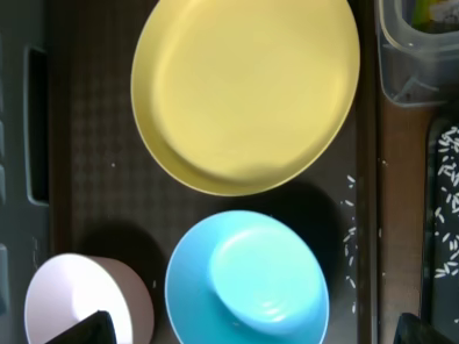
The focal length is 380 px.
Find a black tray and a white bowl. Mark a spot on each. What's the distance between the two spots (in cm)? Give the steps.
Black tray: at (126, 210), depth ≈ 34.6 cm
White bowl: at (81, 285), depth ≈ 34.8 cm
Difference in the image plane ≈ 8.1 cm
Depth difference = 34.8 − 34.6 = 0.2 cm
Total distance = √(difference in the image plane² + depth difference²) = √(8.1² + 0.2²) = 8.1 cm
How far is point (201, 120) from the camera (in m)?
0.314
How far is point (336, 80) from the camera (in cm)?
27.2
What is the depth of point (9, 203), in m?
0.334
